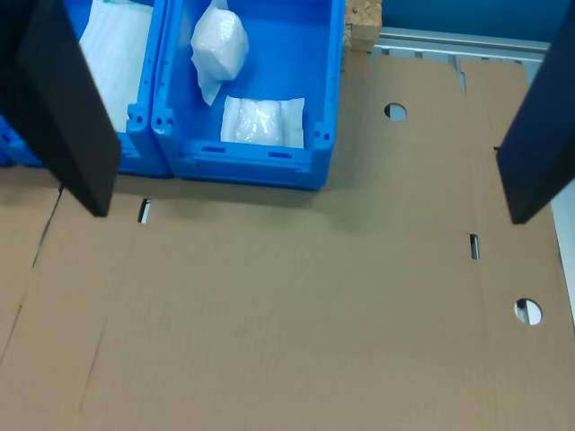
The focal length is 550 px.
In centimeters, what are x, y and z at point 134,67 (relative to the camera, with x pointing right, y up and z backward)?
(-15.9, 15.0, -57.0)

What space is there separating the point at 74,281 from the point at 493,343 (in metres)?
0.37

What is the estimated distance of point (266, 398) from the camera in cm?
44.5

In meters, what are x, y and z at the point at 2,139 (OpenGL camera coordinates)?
(-0.252, 0.066, -0.491)

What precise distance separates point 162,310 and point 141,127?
156 mm

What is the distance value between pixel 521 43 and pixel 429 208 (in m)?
0.28

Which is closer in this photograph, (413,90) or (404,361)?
(404,361)

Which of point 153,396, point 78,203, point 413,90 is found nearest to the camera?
point 153,396

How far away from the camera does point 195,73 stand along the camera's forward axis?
55.2 cm

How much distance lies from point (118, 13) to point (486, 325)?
482 mm

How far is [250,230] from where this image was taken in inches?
20.63

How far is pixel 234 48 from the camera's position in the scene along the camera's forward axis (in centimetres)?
53.6

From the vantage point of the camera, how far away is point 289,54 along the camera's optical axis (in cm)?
60.5

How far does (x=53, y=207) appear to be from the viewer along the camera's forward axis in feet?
1.72

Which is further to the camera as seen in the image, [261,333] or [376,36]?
[376,36]

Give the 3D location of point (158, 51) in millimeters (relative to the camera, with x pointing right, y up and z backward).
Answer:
(-108, 135, -461)

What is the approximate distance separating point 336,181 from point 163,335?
0.22 metres

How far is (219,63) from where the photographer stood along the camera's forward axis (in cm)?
53.2

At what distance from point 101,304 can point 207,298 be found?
0.09 m

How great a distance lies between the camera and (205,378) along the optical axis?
450 millimetres

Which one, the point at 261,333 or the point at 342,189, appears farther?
the point at 342,189

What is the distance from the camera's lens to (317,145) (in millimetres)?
448

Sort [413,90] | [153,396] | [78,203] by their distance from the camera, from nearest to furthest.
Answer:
[153,396]
[78,203]
[413,90]
